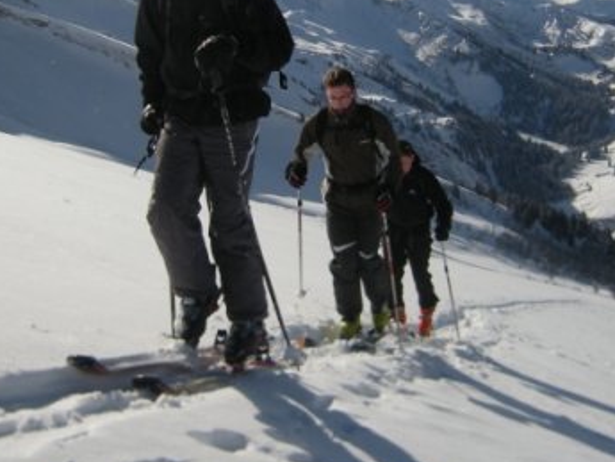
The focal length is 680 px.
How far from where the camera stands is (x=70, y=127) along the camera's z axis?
59767mm

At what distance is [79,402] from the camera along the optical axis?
455 centimetres

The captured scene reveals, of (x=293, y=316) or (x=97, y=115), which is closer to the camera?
(x=293, y=316)

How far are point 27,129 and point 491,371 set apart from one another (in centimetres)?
4715

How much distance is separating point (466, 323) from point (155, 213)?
711 centimetres

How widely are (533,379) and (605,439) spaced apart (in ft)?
6.26

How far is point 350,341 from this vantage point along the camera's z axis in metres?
8.09

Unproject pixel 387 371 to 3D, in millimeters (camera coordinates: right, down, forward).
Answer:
(751, 1317, 6647)

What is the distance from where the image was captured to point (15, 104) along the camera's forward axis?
58460 millimetres

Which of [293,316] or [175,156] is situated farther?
[293,316]

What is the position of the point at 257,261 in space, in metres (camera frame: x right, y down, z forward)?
(-0.44, 0.25, 5.90)

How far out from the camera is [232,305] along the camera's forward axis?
5.85 m

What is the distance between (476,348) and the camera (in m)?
9.03

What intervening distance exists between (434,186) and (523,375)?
3186 millimetres

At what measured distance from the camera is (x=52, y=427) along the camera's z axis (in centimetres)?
417

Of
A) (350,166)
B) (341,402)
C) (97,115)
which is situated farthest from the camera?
(97,115)

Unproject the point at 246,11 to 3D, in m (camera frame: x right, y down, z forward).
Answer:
(-0.48, -1.74, 5.22)

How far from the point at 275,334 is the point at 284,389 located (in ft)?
9.72

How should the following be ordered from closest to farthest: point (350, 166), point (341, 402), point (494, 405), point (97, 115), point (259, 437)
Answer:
point (259, 437), point (341, 402), point (494, 405), point (350, 166), point (97, 115)

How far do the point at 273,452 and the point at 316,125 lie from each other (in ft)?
16.5

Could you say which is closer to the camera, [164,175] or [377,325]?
[164,175]

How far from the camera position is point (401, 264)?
10.4 m

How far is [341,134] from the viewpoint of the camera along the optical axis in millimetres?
8299
